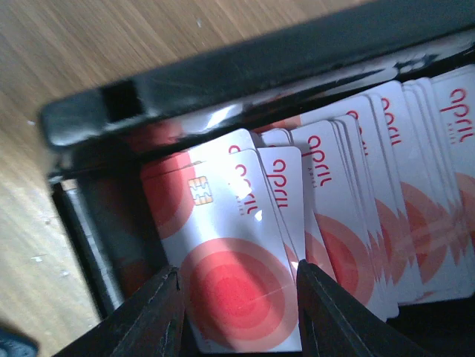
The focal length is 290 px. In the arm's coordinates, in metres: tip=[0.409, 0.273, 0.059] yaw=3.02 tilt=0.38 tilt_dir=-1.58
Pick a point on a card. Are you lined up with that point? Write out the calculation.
Card: pixel (218, 228)
Spot straight below the gripper: (242, 256)
Error right in the picture: about -0.009 m
Error up in the picture: about 0.011 m
Picture right, in the arm's axes = (cos(yaw), sin(yaw)) = (cos(3.02), sin(3.02)) = (-0.993, 0.121)
Picture up, in the arm's axes = (-sin(yaw), cos(yaw)) = (-0.121, -0.993)
Move = error right * picture right + error up * picture up = -0.009 * (-0.993, 0.121) + 0.011 * (-0.121, -0.993) = (0.008, -0.012) m
New position = tip + move = (0.409, 0.273) + (0.008, -0.012) = (0.417, 0.261) m
Distance to move = sqrt(0.008^2 + (-0.012)^2) = 0.014 m
Lined up (within 0.02 m)? 0.014 < 0.02, so yes
